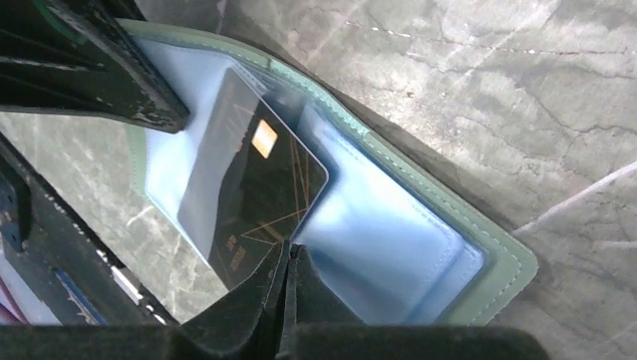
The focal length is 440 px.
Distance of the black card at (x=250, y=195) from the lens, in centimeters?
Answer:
16
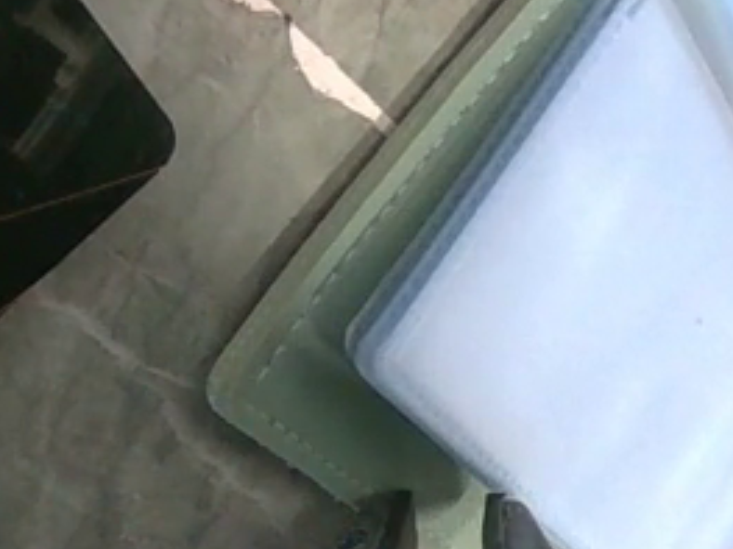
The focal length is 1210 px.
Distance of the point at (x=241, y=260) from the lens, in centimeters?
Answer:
12
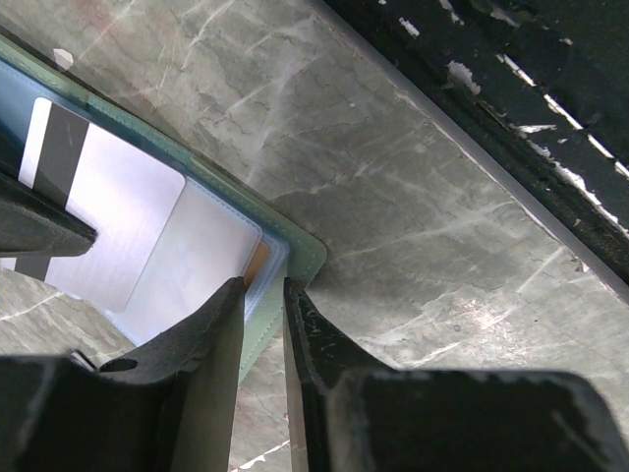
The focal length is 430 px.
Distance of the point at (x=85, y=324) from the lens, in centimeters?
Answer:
22
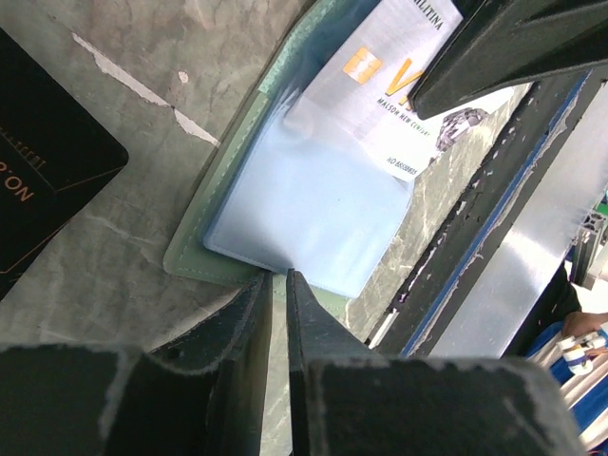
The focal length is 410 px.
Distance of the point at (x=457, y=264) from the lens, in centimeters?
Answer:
31
